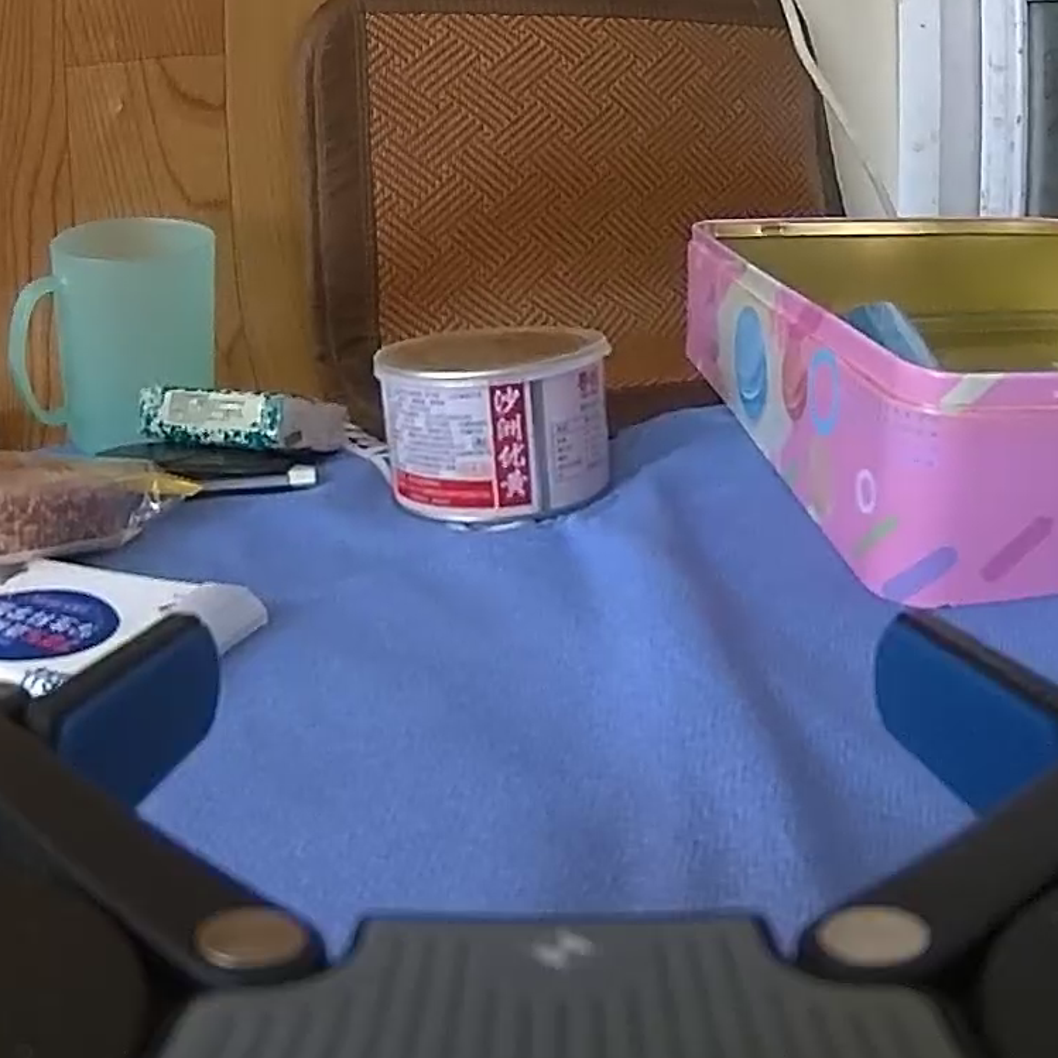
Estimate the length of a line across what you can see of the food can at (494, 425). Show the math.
Physical size ≈ 7.9 cm
Opposite edges: (387, 430), (606, 421)
Size in pixels = √((606 − 387)² + (430 − 421)²) = 219 px
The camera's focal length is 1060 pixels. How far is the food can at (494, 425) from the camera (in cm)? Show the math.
Depth = focal length × physical size ÷ size in pixels = 1060 × 7.9 ÷ 219 = 38.2 cm
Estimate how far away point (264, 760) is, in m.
0.23
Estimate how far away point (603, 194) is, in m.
0.63
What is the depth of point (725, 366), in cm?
47.9
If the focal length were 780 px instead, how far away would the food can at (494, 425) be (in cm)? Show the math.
Depth = focal length × physical size ÷ size in pixels = 780 × 7.9 ÷ 219 = 28.1 cm
